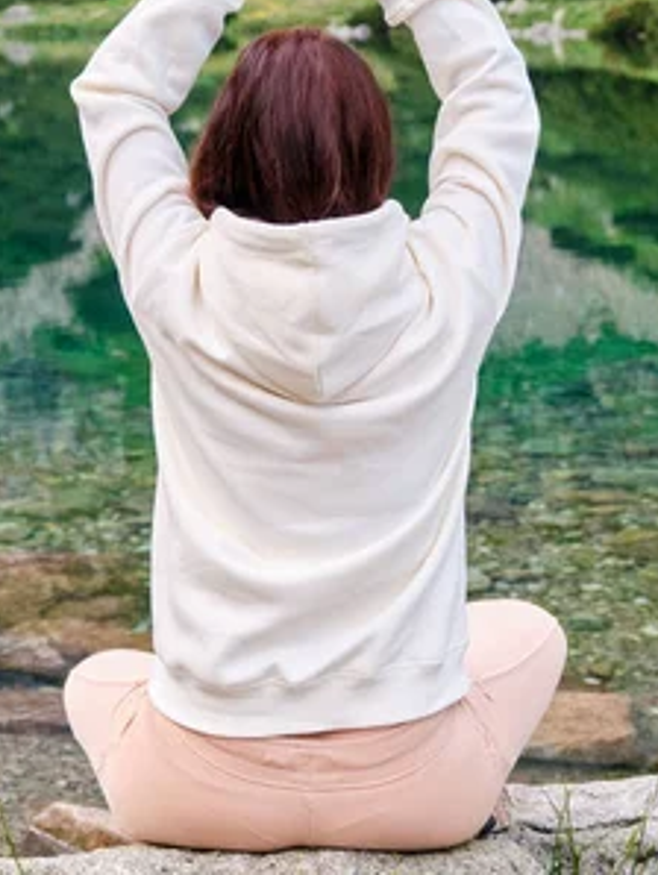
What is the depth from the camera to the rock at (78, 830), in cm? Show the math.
Edges: (29, 824), (127, 840)
Actual span parallel to the image plane ~ 32.9 cm
Apparent span = sqrt((127 - 29)**2 + (840 - 824)**2) = 99 px
Focal length ~ 1910 px
Distance from the camera = focal length * actual span / apparent span = 1910 * 32.9 / 99 = 634.7 cm
